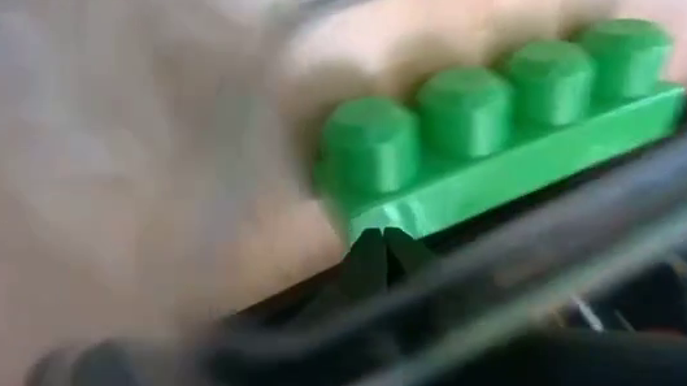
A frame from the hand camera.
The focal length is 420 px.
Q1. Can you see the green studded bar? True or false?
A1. true

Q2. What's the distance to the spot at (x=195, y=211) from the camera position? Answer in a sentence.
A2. Relative to the camera, the spot at (x=195, y=211) sits at a depth of 12.8 centimetres.

